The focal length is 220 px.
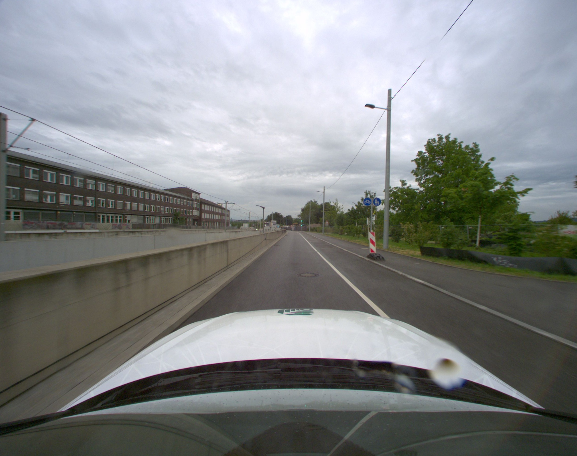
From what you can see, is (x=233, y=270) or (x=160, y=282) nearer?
(x=160, y=282)

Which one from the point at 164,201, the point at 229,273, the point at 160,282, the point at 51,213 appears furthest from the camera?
the point at 164,201

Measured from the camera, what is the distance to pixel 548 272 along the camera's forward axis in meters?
6.80

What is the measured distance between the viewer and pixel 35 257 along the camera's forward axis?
9.73 meters

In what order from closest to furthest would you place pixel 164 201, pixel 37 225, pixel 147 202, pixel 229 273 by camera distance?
pixel 229 273 < pixel 37 225 < pixel 147 202 < pixel 164 201

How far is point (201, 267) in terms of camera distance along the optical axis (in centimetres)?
504

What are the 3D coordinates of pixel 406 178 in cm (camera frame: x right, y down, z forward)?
(2062, -857, 3922)

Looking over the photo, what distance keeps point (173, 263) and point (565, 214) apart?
345 feet

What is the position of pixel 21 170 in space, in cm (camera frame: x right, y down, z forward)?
(-4527, -929, 3599)

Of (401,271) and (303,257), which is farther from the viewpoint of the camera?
(303,257)

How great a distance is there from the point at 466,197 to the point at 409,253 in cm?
748

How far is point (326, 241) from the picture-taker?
21.4 metres

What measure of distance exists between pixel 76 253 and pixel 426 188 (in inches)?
1565

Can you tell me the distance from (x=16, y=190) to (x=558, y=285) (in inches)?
2742

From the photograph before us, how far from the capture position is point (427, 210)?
33124mm

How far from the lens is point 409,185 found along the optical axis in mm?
38693

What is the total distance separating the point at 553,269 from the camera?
6.84 metres

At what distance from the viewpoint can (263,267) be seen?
26.1ft

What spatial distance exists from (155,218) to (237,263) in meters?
76.8

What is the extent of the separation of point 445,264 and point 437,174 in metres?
32.2

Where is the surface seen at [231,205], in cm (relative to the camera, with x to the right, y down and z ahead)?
(-1427, -482, 5060)

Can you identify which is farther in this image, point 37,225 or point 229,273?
point 37,225

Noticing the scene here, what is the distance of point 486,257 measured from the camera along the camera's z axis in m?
8.25
